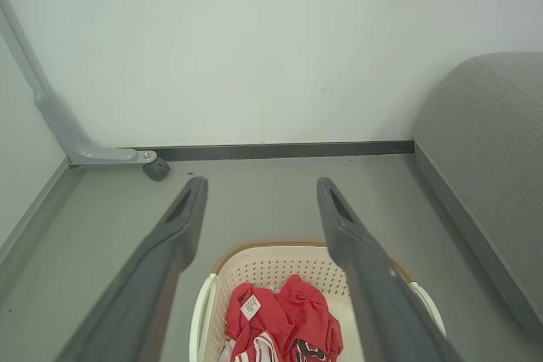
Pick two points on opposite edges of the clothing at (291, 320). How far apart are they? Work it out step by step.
Actual size: about 18.2 cm
Endpoints: (227, 320), (337, 320)
Apparent size = 337 - 227 = 110 px
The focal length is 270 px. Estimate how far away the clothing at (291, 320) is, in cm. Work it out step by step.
Depth = focal length * actual size / apparent size = 270 * 18.2 / 110 = 44.7 cm
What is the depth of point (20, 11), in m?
0.478
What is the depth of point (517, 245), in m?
0.419
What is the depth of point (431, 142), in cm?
61.7
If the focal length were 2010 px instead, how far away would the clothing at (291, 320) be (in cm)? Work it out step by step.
Depth = focal length * actual size / apparent size = 2010 * 18.2 / 110 = 332.6 cm
